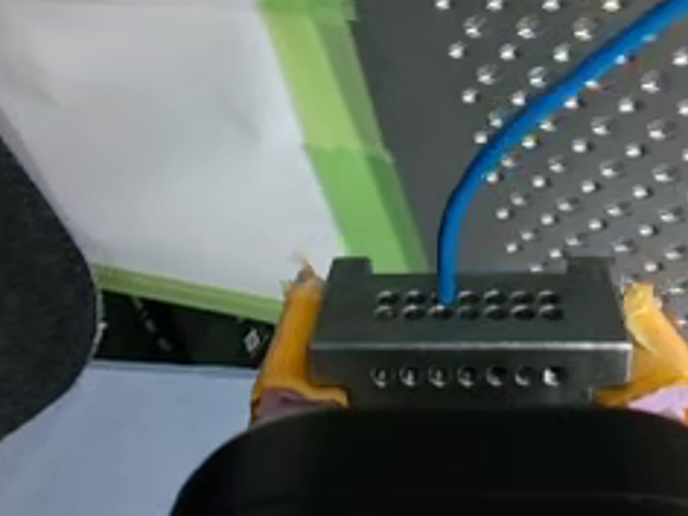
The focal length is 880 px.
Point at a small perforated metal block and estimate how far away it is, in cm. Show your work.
Position in the image: (529, 345)
Opposite edges: (316, 333), (625, 333)
Size in pixels = 625 - 316 = 309 px
Physical size: about 4.0 cm
Depth = focal length * physical size / size in pixels = 880 * 4.0 / 309 = 11.4 cm
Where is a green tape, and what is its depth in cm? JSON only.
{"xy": [185, 292], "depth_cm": 53.8}
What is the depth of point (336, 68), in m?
0.344
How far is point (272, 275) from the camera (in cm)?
47.8
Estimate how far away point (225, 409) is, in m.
0.512
